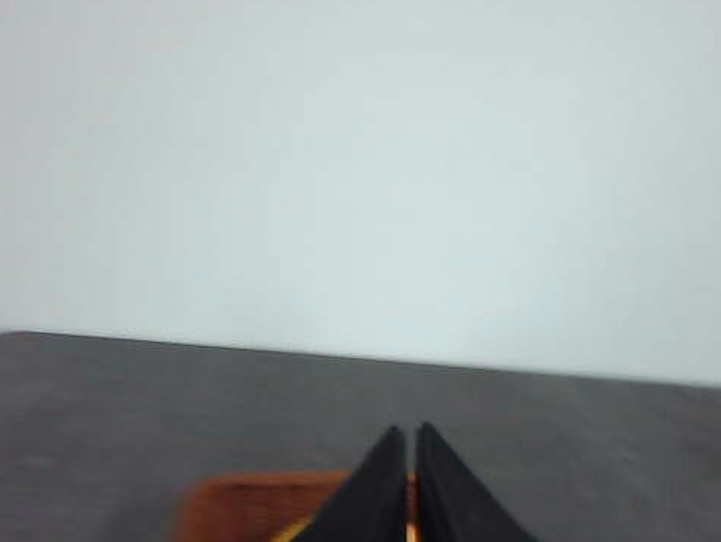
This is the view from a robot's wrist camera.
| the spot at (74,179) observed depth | 72.8 cm |
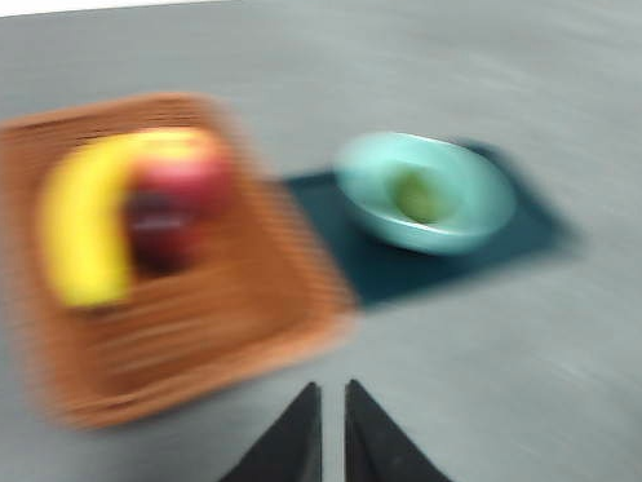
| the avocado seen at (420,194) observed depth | 51.0 cm |
